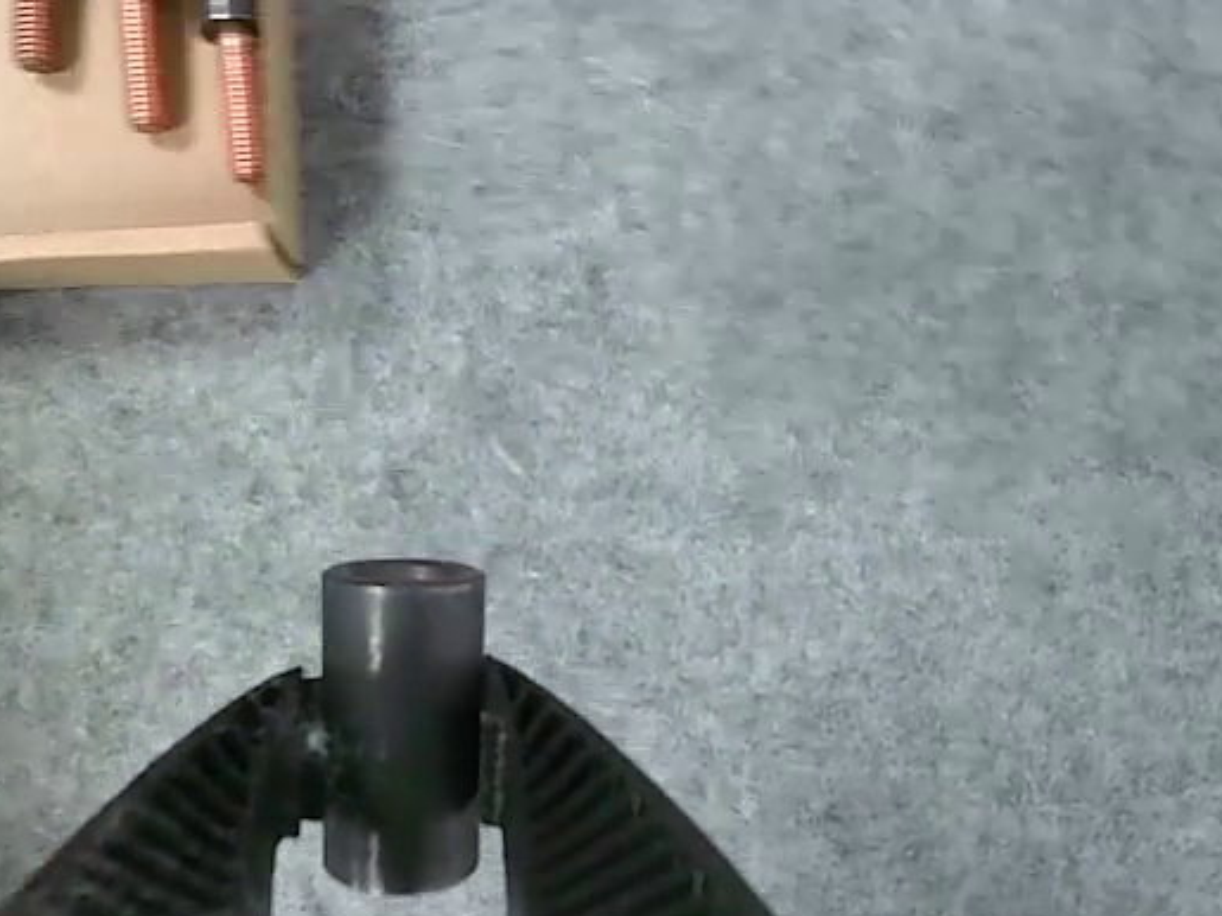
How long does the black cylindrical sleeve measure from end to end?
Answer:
It measures roughly 3.9cm.
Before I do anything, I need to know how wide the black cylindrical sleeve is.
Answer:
That'd be about 1.9cm.
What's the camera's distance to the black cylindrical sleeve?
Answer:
About 12.3cm.
